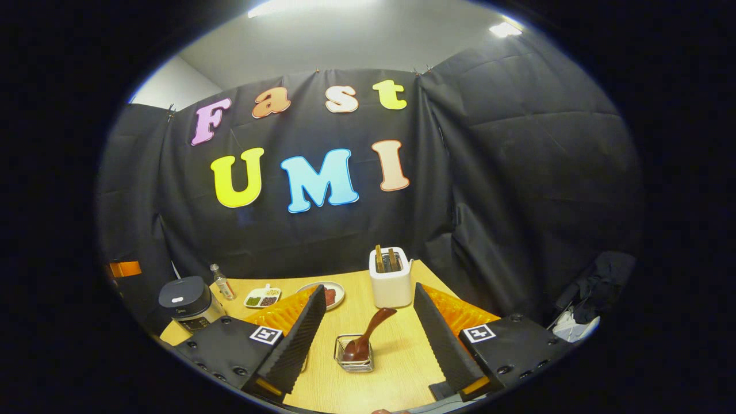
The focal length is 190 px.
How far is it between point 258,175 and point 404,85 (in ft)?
3.737

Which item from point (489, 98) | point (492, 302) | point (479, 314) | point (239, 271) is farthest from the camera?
point (239, 271)

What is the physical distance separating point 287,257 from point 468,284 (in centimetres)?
104.4

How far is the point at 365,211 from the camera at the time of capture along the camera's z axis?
1004 mm

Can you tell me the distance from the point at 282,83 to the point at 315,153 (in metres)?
0.644

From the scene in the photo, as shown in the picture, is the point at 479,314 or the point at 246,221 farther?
the point at 246,221

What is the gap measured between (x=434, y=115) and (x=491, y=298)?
1.279 meters

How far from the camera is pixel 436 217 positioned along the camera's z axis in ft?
3.353

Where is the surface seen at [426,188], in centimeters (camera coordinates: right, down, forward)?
(34.1, -15.0, 102.5)

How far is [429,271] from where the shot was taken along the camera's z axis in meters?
0.720

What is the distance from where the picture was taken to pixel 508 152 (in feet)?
1.986

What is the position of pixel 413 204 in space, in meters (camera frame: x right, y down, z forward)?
(0.266, -0.041, 1.053)

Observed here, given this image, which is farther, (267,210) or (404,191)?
(404,191)

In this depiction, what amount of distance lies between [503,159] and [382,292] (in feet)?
2.648

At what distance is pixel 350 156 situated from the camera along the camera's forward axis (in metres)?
0.954

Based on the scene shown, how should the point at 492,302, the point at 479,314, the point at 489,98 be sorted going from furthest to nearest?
the point at 492,302 → the point at 489,98 → the point at 479,314

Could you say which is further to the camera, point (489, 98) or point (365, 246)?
point (365, 246)

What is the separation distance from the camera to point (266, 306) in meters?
0.553

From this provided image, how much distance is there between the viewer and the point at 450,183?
1008mm

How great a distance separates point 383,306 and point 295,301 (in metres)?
0.511

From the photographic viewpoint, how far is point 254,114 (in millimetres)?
791

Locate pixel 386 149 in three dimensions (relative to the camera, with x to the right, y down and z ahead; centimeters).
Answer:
(10.5, -38.8, 97.8)

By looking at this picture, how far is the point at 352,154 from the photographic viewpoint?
0.956m
